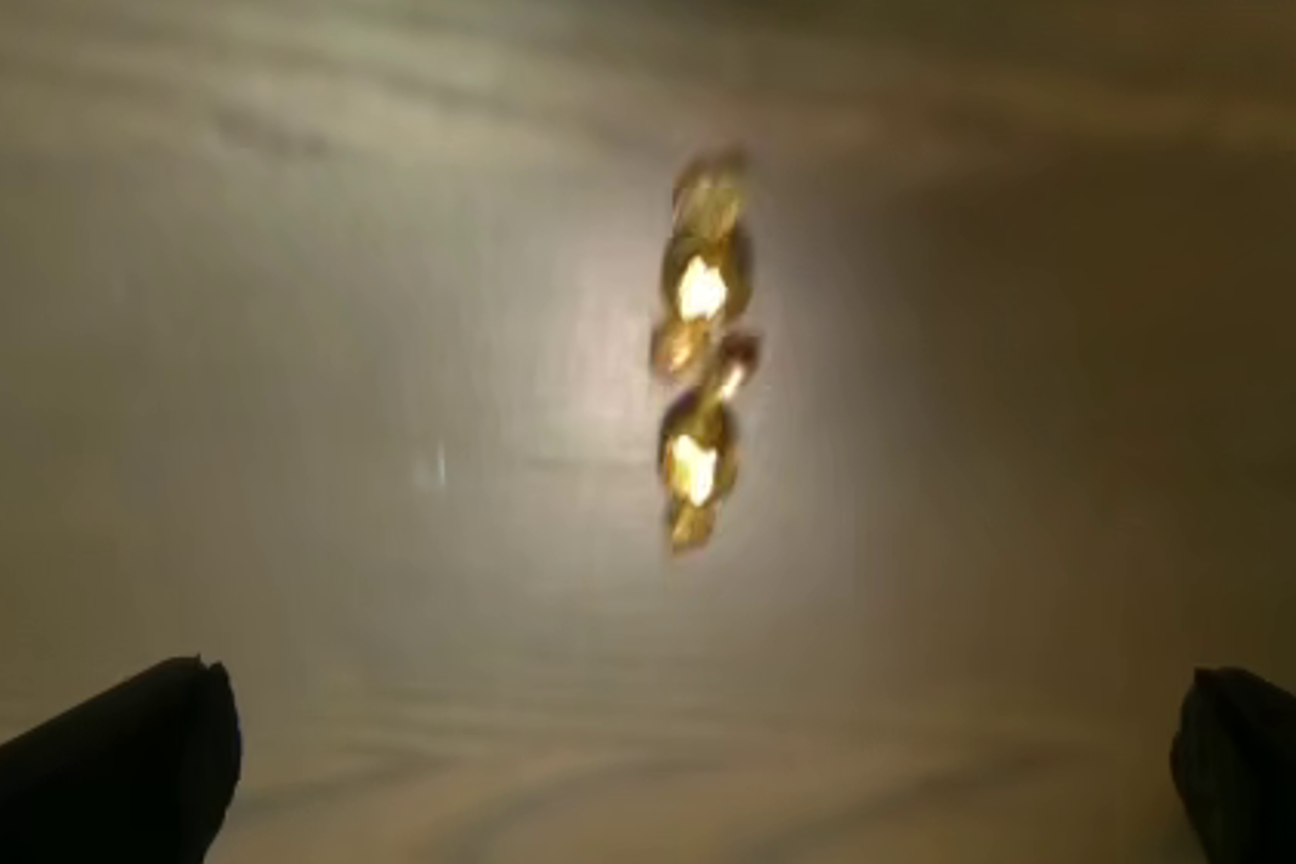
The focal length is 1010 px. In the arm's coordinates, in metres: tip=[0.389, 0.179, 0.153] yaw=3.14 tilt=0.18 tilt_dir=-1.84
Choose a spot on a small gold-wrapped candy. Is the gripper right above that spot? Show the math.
Small gold-wrapped candy: pixel (705, 270)
Going straight down, the gripper lands at: (696, 279)
Gap right in the image ≈ 0.002 m
Gap up in the image ≈ 0.002 m
Image right, in the arm's axes = (cos(yaw), sin(yaw)) = (cos(3.14), sin(3.14)) = (-1.000, 0.002)
Image up, in the arm's axes = (-sin(yaw), cos(yaw)) = (-0.002, -1.000)
Move = gap right · image right + gap up · image up = 0.002 · (-1.000, 0.002) + 0.002 · (-0.002, -1.000) = (-0.002, -0.002) m
Target = tip + move = (0.389, 0.179) + (-0.002, -0.002) = (0.387, 0.177) m
Length of the move = √((-0.002)² + (-0.002)²) = 0.003 m
Lined up (within 0.02 m)? 0.003 < 0.02, so yes
